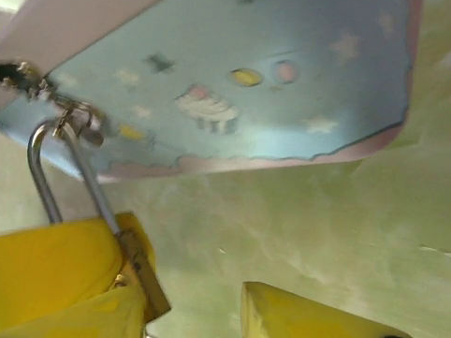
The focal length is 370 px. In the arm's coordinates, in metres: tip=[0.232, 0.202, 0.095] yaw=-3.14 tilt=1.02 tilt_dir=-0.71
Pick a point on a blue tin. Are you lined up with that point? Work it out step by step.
Blue tin: at (257, 74)
Spot straight below the gripper: (354, 267)
Gap right in the picture ≈ 0.028 m (measured parallel to the ground, though from here the point appears left of the landing spot)
Gap up in the picture ≈ 0.051 m
Picture right, in the arm's axes = (cos(yaw), sin(yaw)) = (cos(-3.14), sin(-3.14)) = (-1.000, -0.002)
Picture up, in the arm's axes = (-sin(yaw), cos(yaw)) = (0.002, -1.000)
Move = gap right × picture right + gap up × picture up = 0.028 × (-1.000, -0.002) + 0.051 × (0.002, -1.000) = (-0.028, -0.051) m
New position = tip + move = (0.232, 0.202) + (-0.028, -0.051) = (0.204, 0.151) m
Length of the move = √((-0.028)² + (-0.051)²) = 0.058 m
Lined up (within 0.02 m)? 0.058 ≥ 0.02, so no
